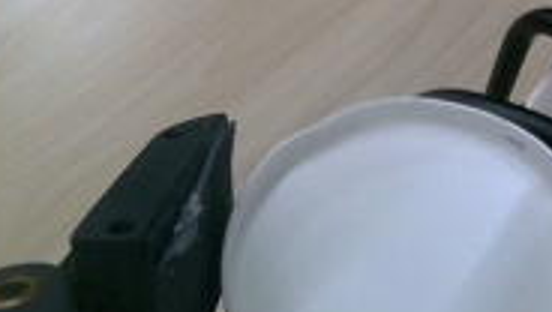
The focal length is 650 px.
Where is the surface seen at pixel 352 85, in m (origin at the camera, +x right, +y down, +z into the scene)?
(0.034, -0.031, 0.285)

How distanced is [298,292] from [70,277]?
0.97 inches

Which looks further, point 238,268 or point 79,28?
point 79,28

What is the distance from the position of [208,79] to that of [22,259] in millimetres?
102

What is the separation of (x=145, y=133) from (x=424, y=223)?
21.1 centimetres

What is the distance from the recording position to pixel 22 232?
0.257 metres

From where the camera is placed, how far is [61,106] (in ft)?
0.942

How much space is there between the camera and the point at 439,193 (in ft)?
0.268

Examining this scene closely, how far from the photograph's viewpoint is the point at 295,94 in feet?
0.932

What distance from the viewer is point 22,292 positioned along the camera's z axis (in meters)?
0.071

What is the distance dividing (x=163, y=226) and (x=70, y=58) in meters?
0.246

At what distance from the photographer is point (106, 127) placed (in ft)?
0.919

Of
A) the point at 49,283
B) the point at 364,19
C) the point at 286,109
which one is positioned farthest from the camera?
the point at 364,19

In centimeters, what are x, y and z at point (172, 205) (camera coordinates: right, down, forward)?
(-1.2, 0.6, 7.8)

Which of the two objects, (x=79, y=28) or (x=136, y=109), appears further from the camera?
(x=79, y=28)

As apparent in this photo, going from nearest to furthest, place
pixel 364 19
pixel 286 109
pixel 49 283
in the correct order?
pixel 49 283 → pixel 286 109 → pixel 364 19

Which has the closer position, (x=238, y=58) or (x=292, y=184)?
(x=292, y=184)

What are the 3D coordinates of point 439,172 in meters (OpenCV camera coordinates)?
(0.021, 0.002, 0.083)

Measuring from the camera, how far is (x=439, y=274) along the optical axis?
0.076m

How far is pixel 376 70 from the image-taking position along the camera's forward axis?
0.945ft

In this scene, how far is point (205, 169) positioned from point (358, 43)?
22.2 centimetres

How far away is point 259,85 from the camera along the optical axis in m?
0.288
